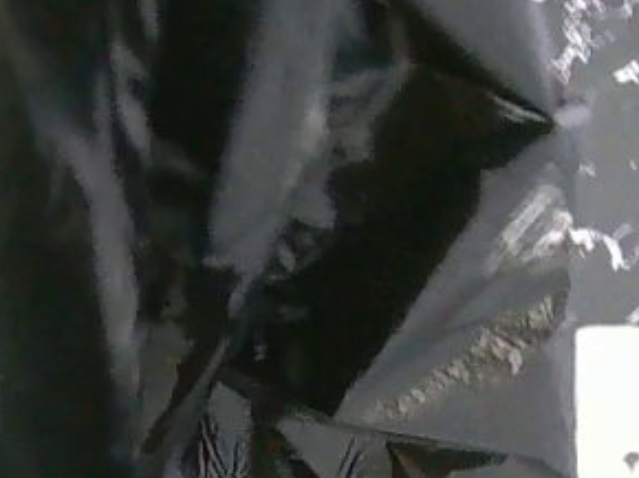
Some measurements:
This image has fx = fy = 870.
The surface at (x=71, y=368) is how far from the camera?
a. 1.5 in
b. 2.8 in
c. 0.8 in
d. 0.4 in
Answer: b.
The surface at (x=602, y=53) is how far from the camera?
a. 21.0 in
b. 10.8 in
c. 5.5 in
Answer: a.
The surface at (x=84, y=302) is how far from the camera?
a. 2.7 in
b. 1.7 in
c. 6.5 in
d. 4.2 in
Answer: a.
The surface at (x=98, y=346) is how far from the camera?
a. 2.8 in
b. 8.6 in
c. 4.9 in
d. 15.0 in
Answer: a.
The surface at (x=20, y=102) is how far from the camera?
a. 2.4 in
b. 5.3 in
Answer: a.
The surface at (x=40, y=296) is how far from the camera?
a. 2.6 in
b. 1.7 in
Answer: a.
